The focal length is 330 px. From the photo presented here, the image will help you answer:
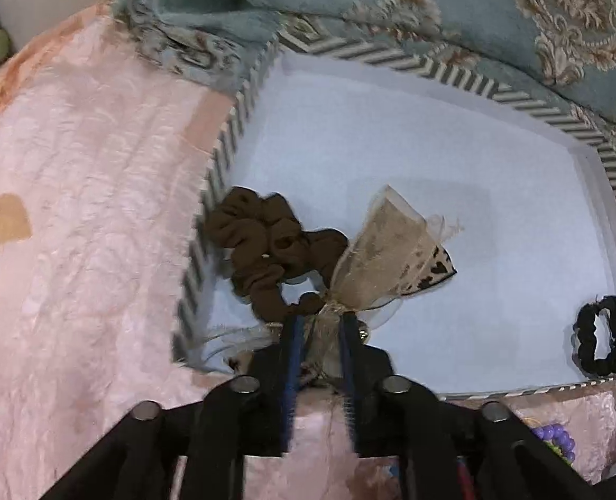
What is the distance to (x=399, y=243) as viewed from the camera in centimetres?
13.7

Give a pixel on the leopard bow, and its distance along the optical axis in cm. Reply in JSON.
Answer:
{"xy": [395, 253], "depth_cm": 13.6}

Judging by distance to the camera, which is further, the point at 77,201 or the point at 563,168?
the point at 563,168

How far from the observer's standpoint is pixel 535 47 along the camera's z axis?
0.695ft

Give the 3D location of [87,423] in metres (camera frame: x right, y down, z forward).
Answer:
(-0.107, 0.084, 0.113)

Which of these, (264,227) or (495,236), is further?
(495,236)

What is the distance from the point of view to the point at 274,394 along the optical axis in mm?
76

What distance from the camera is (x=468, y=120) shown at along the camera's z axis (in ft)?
0.739

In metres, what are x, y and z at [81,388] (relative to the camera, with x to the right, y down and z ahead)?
(-0.112, 0.069, 0.121)

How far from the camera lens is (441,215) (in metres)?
0.186

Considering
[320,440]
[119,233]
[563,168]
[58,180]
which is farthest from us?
[563,168]

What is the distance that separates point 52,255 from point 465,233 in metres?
0.258

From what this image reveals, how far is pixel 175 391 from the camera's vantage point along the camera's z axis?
0.132 meters

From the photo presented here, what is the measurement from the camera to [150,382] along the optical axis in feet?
0.431

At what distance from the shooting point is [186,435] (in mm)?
65

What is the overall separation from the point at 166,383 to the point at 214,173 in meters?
0.103

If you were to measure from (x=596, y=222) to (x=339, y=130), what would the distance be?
23.9cm

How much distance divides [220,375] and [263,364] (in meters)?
0.055
